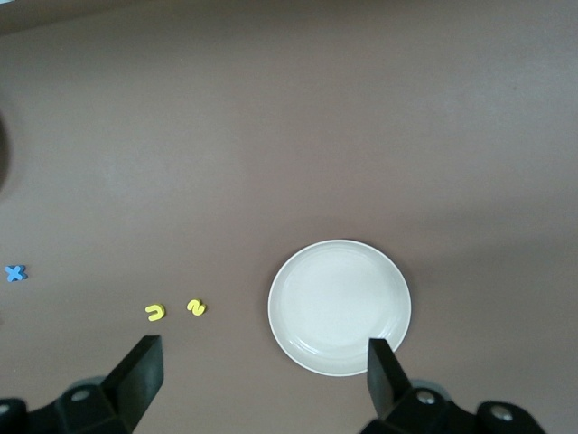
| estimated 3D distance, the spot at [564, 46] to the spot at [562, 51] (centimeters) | 0.7 |
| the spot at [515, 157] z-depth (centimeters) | 47.0 |
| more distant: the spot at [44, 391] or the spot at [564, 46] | spot at [44, 391] |
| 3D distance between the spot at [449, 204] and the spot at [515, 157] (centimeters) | 10.7 |
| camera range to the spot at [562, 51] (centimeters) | 45.2 |
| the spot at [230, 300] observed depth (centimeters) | 51.7 |
